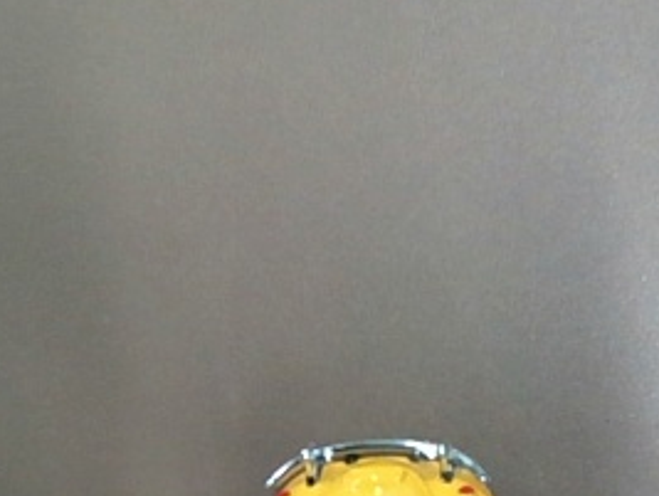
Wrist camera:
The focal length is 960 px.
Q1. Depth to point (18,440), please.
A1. 196 millimetres

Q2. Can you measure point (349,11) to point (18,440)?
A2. 109 millimetres

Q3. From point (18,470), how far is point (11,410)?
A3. 12 millimetres

